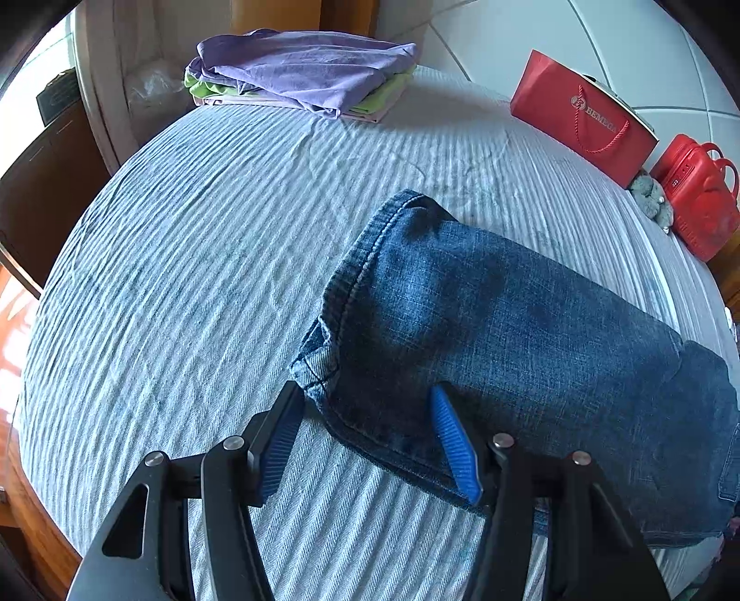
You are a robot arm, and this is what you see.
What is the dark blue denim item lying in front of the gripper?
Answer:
A folded pair of jeans
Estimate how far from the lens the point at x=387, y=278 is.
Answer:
0.138 m.
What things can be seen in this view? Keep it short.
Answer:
Folded jeans, a stack of folded cloths, a red paper bag, a small red bag, a grey fuzzy item, a striped sheet and gripper fingers
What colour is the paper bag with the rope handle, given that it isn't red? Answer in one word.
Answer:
Red, actually
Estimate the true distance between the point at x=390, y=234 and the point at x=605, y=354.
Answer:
0.153 m.
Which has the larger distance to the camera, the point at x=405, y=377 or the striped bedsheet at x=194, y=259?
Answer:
The striped bedsheet at x=194, y=259.
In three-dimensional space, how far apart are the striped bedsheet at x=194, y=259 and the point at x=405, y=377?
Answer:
0.137 m.
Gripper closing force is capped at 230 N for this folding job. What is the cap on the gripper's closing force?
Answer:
230 N
